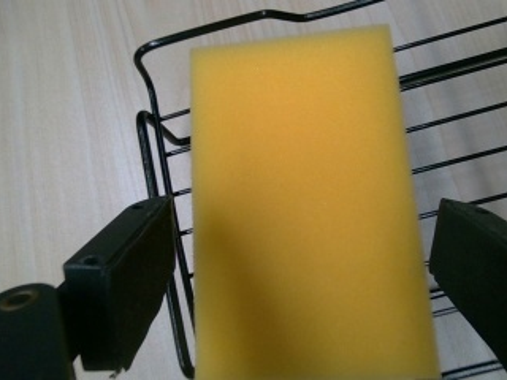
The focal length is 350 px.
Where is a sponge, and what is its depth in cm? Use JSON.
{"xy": [306, 197], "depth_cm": 10.6}
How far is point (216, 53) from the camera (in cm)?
11.9
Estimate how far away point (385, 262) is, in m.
0.10
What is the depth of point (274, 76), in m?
0.11
